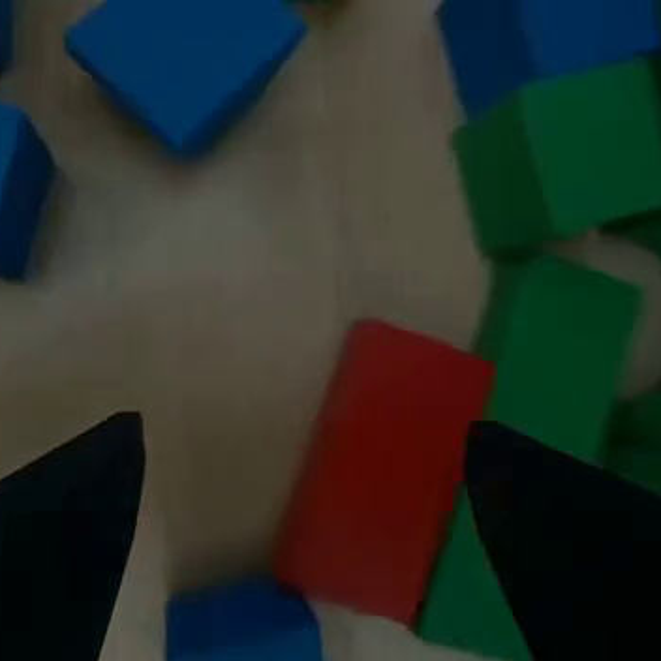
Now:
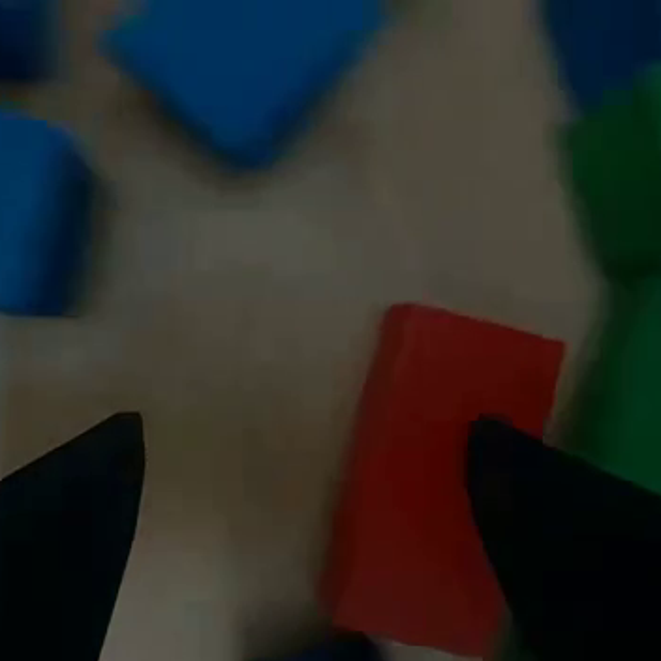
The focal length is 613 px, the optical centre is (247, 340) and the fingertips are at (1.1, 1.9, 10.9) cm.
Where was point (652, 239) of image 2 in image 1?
[524, 233]
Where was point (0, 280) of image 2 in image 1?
out of view
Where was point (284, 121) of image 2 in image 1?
[217, 117]
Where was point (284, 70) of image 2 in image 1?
[217, 73]
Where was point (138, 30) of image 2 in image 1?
[94, 29]
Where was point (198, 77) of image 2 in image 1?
[142, 75]
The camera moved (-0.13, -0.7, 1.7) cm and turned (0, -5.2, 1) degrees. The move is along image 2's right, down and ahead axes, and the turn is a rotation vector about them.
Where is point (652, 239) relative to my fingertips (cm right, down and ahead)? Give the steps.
In image 1: (524, 233)
Lens distortion: small
Corrected for the turn = (524, 233) rotated by (0, 5.2, -1) degrees = (592, 222)
Parallax in x = 592 - 652 = -60 px
Pixels from centre = 592 - 247 = 345 px
Depth = (focal length * move right - pixels from centre * move ahead) / parallax = (613 * (-0.13) - 345 * 1.7) / (-60) = (-79.69 - 586.5) / (-60) = -666.19 / (-60) = 11.1 cm
Right of the camera = (x - centre x) * depth / focal length = (652 - 247) * 11.1 / 613 = 7.3 cm
Down from the camera = (y - centre y) * depth / focal length = (239 - 340) * 11.1 / 613 = -1.8 cm
Offset = (right, down, depth) - fingertips = (7.3, -1.8, 11.1) - (1.1, 1.9, 10.9) = (6.2, -3.7, 0.2) cm
Between the fingers? no
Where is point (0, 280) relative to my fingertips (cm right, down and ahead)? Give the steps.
In image 1: out of view, so can't triangulate
Estimated depth ≈ 8.9 cm
Right of the camera = (x - centre x) * depth / focal length = (0 - 247) * 8.9 / 613 = -3.6 cm
Down from the camera = (y - centre y) * depth / focal length = (280 - 340) * 8.9 / 613 = -0.9 cm
Offset = (right, down, depth) - fingertips = (-3.6, -0.9, 8.9) - (1.1, 1.9, 10.9) = (-4.7, -2.8, -2.0) cm
Between the fingers? no
